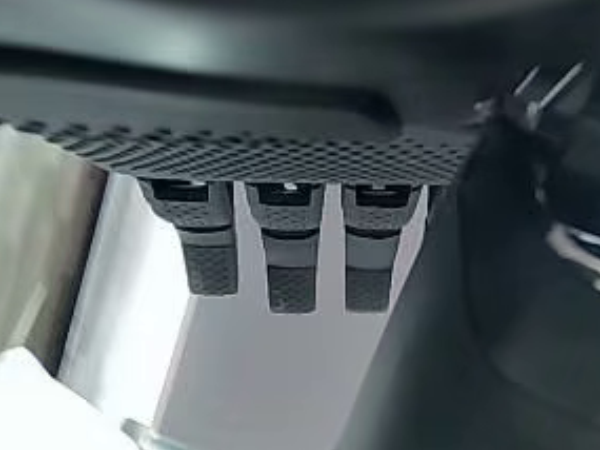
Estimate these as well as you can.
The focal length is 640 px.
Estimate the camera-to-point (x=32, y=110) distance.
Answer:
7.1cm
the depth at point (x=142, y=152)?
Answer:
8.4cm
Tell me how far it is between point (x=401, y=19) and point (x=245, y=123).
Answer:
2.2cm
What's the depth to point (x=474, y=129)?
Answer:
6.5cm
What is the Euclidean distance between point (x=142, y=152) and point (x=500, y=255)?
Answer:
5.0cm
